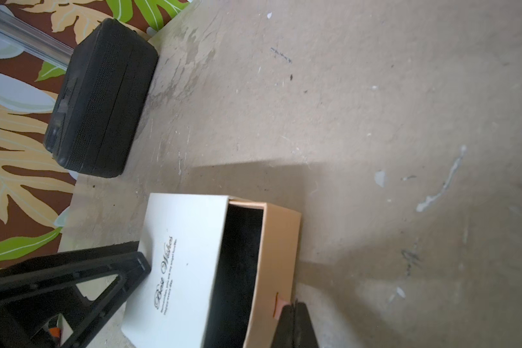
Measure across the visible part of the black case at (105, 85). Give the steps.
True size: about 18.3 cm
Endpoints: (77, 171), (125, 26)
Size in the image = sqrt((125 - 77)^2 + (171 - 26)^2) = 153 px
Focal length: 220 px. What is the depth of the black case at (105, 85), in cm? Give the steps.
Distance = focal length * true size / size in the image = 220 * 18.3 / 153 = 26.3 cm
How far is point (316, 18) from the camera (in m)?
0.151
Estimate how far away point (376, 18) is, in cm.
12.4
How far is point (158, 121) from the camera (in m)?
0.272
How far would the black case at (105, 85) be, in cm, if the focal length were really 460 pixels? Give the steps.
Distance = focal length * true size / size in the image = 460 * 18.3 / 153 = 55.0 cm
